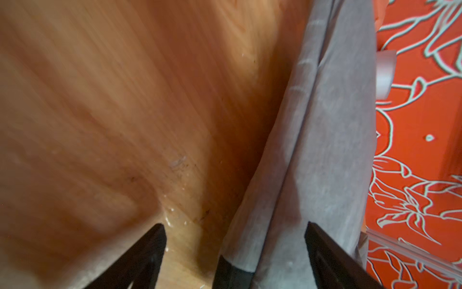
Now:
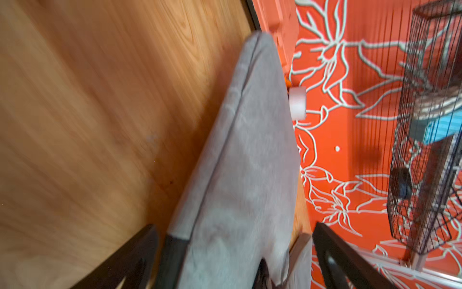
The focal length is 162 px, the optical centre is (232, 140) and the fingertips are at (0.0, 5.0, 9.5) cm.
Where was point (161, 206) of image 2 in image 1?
[196, 245]
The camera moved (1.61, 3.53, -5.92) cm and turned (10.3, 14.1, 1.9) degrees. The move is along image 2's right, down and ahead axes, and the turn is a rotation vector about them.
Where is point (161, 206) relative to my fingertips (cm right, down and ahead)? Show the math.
In image 1: (196, 245)
Lens distortion: small
With the camera's turn undone = (196, 245) rotated by (-10.3, -14.1, -1.9) degrees = (146, 309)
Parallax in y = 309 - 206 = 103 px
Pixels from centre = 309 - 140 = 169 px
Depth = (focal length * move down - pixels from centre * move ahead) / parallax = (162 * 3.53 - 169 * (-5.92)) / 103 = (571.86 - (-1000.48)) / 103 = 1572.34 / 103 = 15.3 cm
Right of the camera ≈ -6.7 cm
Down from the camera ≈ 5.9 cm
Offset = (right, down, depth) - fingertips = (-6.7, 5.9, 15.3) - (0.0, 5.0, 9.5) = (-6.7, 0.9, 5.8) cm
Between the fingers? no
